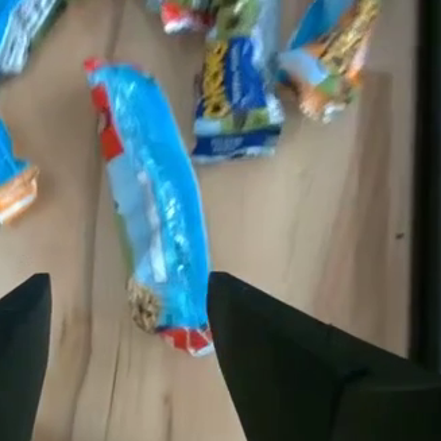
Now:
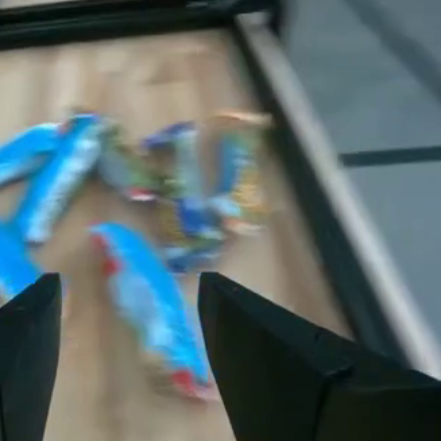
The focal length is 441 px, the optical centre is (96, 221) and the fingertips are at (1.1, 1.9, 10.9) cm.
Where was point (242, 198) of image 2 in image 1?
[333, 59]
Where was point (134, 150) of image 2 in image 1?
out of view
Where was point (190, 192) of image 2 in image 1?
[257, 27]
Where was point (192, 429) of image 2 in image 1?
[172, 373]
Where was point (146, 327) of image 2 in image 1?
[143, 252]
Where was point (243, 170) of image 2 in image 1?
[357, 2]
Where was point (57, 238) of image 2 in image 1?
[35, 67]
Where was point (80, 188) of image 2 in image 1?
out of view
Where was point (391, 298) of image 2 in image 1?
out of view
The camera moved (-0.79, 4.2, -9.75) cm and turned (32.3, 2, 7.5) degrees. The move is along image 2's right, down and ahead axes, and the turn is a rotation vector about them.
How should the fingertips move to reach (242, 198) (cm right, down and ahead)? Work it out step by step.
Same point in image 1: (333, 59)
Lens distortion: small
With the camera's turn undone = (333, 59) rotated by (-32.3, -2, -7.5) degrees = (295, 289)
Disparity in y = 289 − 198 = 91 px
Pixels from centre = 289 − 221 = 68 px
Depth = (focal length × move down − pixels from centre × move ahead) / disparity = (441 × 4.2 − 68 × (-9.75)) / 91 = (1852.2 − (-663)) / 91 = 2515.2 / 91 = 27.6 cm
Right of the camera = (x − centre x) × depth / focal length = (242 − 96) × 27.6 / 441 = 9.1 cm
Down from the camera = (y − centre y) × depth / focal length = (198 − 221) × 27.6 / 441 = -1.4 cm
From the fingertips = (right, down, depth) − fingertips = (9.1, -1.4, 27.6) − (1.1, 1.9, 10.9) = (8.0, -3.3, 16.7) cm
Between the fingers? no
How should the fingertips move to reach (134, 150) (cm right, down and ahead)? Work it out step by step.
Same point in image 1: out of view, so can't triangulate
Depth ≈ 33.2 cm
Right of the camera = (x − centre x) × depth / focal length = (134 − 96) × 33.2 / 441 = 2.9 cm
Down from the camera = (y − centre y) × depth / focal length = (150 − 221) × 33.2 / 441 = -5.3 cm
From the fingertips = (right, down, depth) − fingertips = (2.9, -5.3, 33.2) − (1.1, 1.9, 10.9) = (1.8, -7.2, 22.3) cm
Between the fingers? no
